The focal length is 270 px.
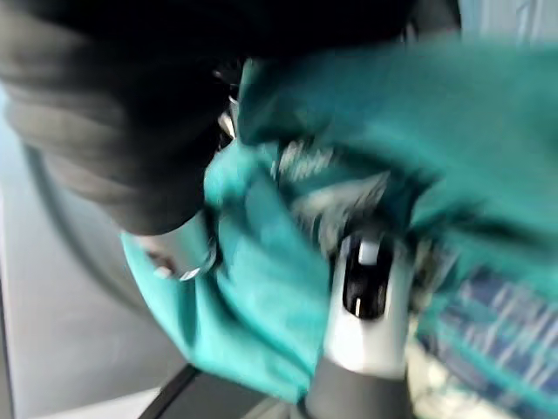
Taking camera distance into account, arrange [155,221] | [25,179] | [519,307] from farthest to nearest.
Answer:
[25,179] → [519,307] → [155,221]

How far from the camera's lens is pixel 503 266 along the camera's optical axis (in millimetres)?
109

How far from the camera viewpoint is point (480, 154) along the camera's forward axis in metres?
0.092

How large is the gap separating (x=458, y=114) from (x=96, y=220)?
0.205 meters

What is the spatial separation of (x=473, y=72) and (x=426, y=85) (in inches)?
0.42

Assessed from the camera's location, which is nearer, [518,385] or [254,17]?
[254,17]

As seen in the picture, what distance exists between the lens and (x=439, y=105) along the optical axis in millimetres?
73

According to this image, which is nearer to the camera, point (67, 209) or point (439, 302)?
point (439, 302)

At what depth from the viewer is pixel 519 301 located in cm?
10.9

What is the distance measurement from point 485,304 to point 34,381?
0.332 metres

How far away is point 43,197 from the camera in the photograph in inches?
6.77

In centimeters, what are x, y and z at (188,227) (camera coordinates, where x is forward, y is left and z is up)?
(7.8, 2.2, -0.1)

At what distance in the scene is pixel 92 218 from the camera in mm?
188

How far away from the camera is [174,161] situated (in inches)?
2.30

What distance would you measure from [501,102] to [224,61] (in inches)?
2.95

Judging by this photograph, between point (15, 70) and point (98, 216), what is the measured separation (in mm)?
173

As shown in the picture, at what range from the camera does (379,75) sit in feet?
0.232

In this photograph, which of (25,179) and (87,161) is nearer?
(87,161)

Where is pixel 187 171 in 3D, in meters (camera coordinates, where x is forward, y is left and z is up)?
(0.063, 0.018, 0.012)

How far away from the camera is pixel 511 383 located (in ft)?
0.374

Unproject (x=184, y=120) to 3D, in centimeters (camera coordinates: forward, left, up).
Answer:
(5.3, 1.5, 1.9)

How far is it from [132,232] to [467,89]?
0.094 metres

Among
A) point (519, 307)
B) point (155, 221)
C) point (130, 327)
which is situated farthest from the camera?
point (130, 327)
